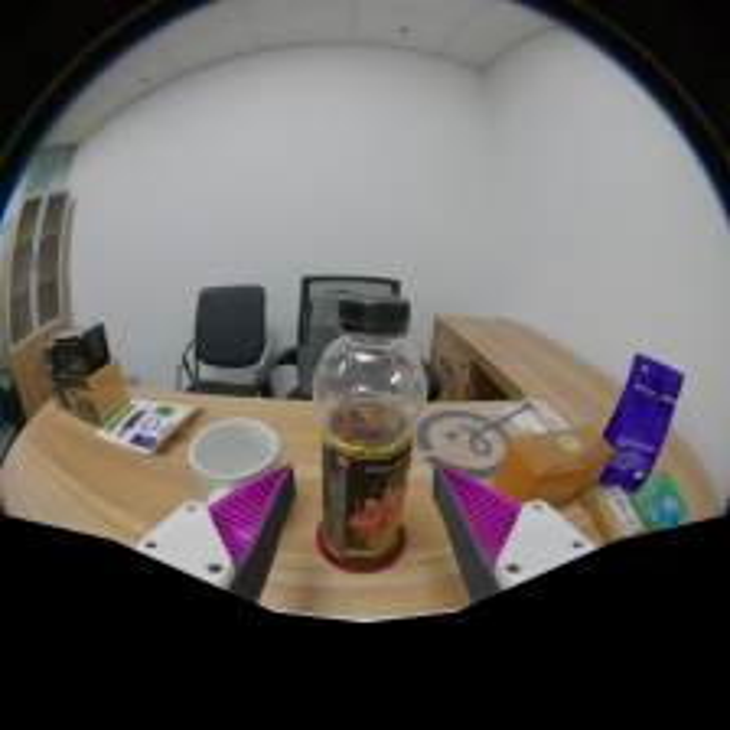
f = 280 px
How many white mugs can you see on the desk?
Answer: There is one white mug on the desk.
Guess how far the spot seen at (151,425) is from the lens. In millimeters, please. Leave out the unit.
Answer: 363
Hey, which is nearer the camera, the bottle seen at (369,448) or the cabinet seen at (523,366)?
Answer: bottle
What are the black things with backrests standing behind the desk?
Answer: They are office chairs.
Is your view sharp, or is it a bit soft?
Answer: It's a bit soft, so small print on the packages is hard to read.
